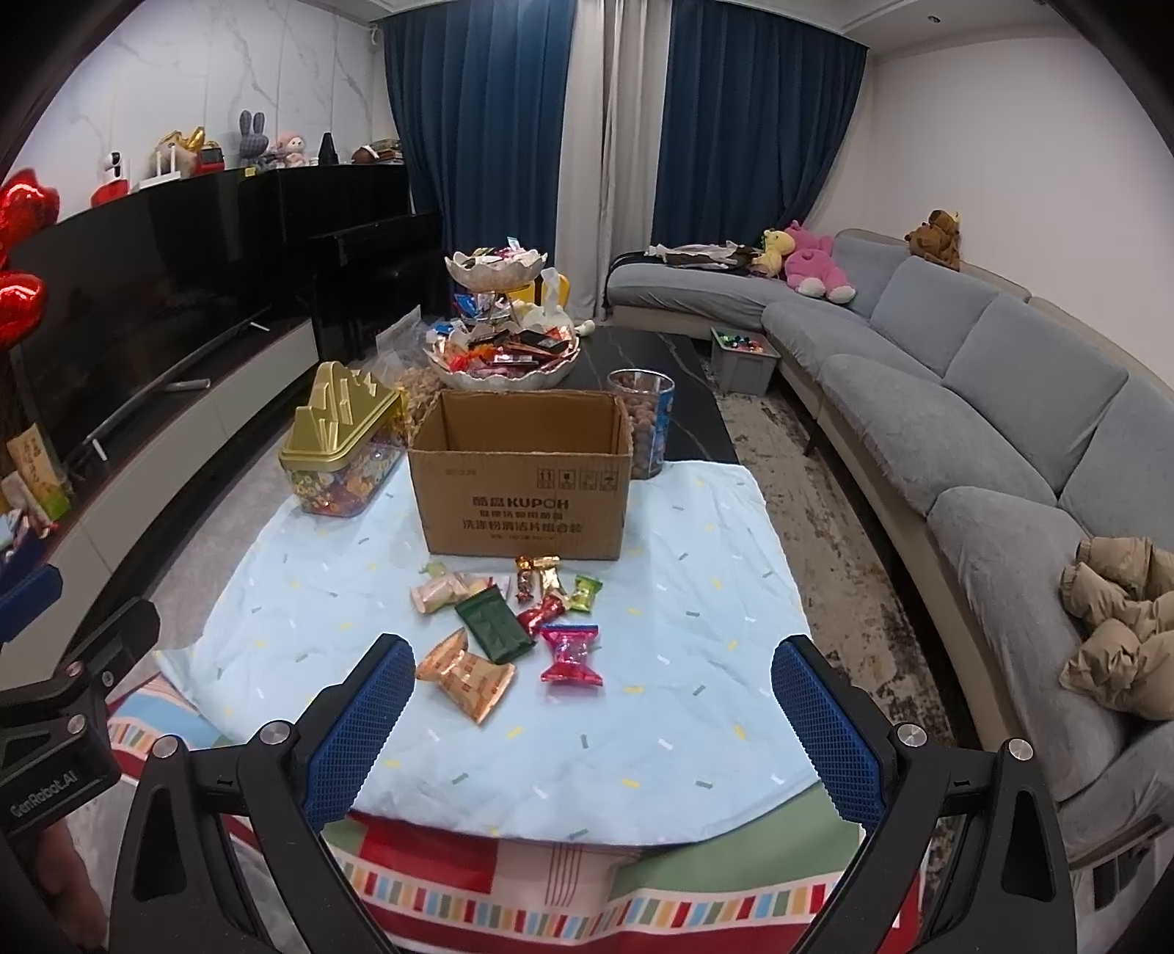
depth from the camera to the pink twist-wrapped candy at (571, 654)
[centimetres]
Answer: About 40.6 cm.
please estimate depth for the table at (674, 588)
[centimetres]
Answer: I'd estimate 50.3 cm.
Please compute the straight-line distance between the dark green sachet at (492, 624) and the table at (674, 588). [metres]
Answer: It comes to 0.206 m.
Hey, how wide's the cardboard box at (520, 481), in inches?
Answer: Roughly 9.0 in.
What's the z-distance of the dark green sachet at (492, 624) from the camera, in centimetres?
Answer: Somewhere near 44.3 cm.
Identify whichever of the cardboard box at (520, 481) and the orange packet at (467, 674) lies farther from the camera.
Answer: Probably the cardboard box.
